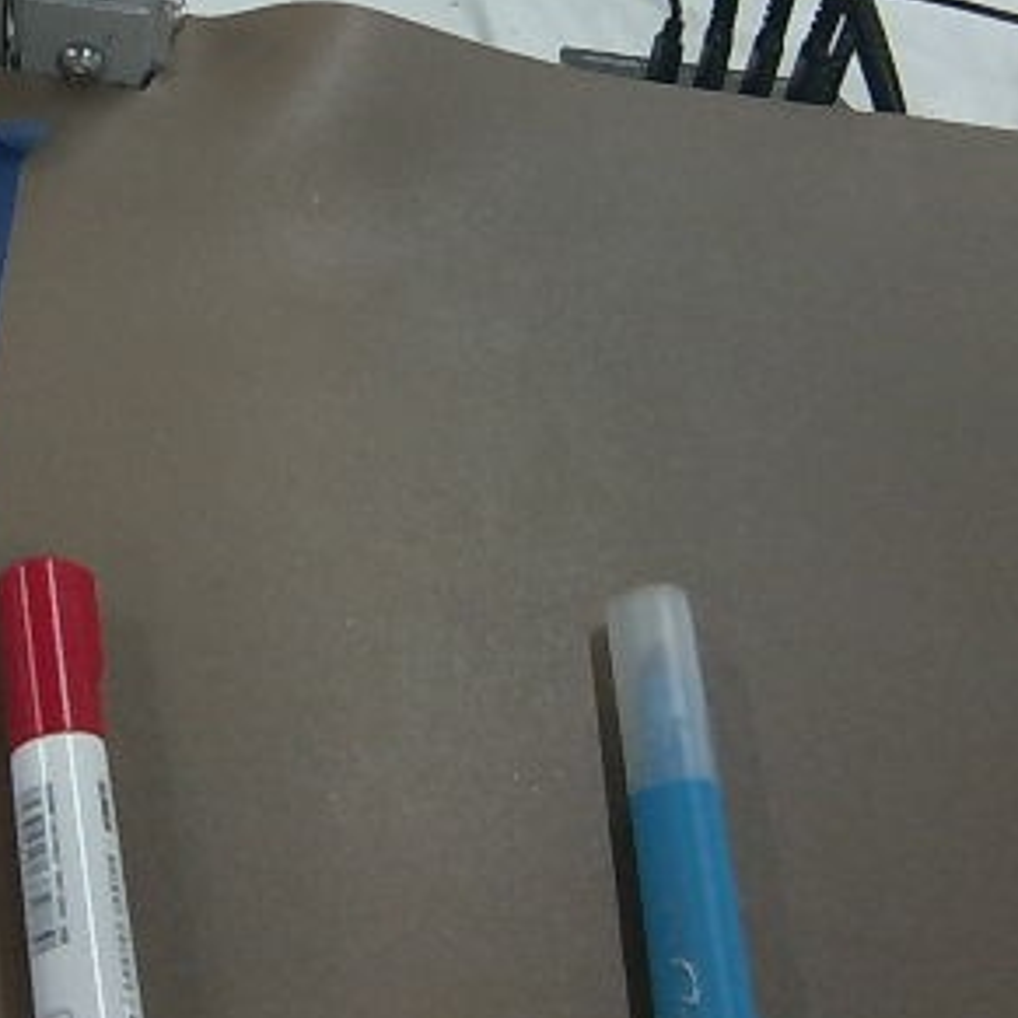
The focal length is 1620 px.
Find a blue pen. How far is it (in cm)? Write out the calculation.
Pixel: (690, 907)
Opposite edges: (638, 865), (729, 852)
Span in the image = √((729 − 638)² + (865 − 852)²) = 92 px
Real span ≈ 1.5 cm
Distance from the camera = focal length × real span / span in the image = 1620 × 1.5 / 92 = 26.4 cm
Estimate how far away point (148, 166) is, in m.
0.343
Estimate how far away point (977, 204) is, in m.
0.382
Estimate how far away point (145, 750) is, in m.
0.267
